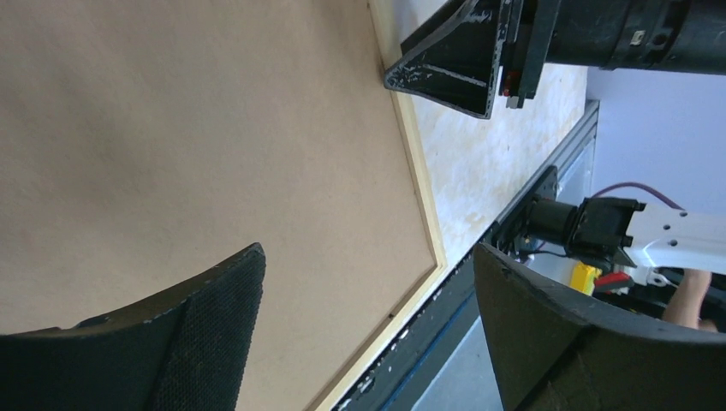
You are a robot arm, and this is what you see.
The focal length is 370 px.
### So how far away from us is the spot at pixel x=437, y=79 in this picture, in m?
About 0.244 m from the camera.

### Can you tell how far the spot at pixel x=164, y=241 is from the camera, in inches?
That's 7.8 in.

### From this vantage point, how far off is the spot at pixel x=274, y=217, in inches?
Around 9.7 in.

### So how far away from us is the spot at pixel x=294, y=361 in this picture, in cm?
I'd say 29.1 cm.

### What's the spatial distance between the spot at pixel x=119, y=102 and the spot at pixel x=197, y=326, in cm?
Around 13.2 cm, point to point.

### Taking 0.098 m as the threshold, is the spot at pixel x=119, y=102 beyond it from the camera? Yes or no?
yes

